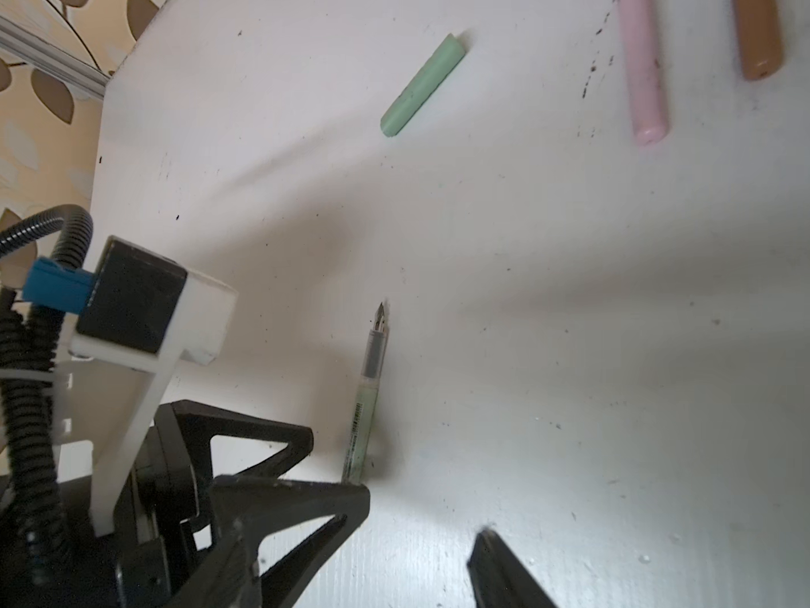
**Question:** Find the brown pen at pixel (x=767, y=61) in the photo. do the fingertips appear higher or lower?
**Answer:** lower

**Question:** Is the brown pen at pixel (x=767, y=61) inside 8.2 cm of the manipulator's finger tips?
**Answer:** no

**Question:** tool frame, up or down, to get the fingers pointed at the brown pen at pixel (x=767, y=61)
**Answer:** up

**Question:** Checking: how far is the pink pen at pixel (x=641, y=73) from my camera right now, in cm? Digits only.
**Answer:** 15.6

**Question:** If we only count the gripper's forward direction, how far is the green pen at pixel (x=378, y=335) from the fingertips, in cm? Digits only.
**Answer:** 14.2

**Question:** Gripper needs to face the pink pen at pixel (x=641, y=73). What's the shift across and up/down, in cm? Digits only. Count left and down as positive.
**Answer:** [-11.6, -10.6]

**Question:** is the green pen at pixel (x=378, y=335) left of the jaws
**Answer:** no

